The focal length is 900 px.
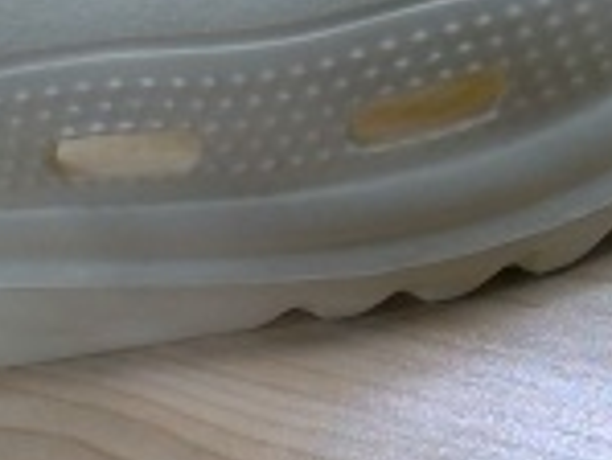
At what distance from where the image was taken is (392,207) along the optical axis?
0.114 metres

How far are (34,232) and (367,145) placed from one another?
4.5 centimetres

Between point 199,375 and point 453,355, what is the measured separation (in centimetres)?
3.9

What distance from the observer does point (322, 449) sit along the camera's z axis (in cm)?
12.4

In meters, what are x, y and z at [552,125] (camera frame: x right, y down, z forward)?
(0.029, -0.012, 0.110)

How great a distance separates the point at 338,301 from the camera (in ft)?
0.416

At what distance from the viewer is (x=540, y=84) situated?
4.17 inches

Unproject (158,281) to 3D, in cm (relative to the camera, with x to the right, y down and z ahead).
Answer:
(-2.0, 0.7, 12.1)

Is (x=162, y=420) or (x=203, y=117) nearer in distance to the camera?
(x=203, y=117)

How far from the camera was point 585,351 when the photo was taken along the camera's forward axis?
0.122 meters

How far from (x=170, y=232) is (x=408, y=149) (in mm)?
32

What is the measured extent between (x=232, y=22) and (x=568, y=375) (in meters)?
0.064

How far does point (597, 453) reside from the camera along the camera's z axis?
0.374 feet

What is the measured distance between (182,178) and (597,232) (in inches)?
2.19

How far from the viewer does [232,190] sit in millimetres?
112

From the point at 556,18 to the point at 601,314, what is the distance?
0.043 meters

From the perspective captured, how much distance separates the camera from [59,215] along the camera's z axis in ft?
0.376

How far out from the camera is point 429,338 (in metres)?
0.129

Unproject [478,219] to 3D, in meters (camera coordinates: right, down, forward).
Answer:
(0.022, -0.001, 0.116)

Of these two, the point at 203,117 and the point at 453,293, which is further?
the point at 453,293

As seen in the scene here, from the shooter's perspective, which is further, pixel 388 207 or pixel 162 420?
pixel 162 420
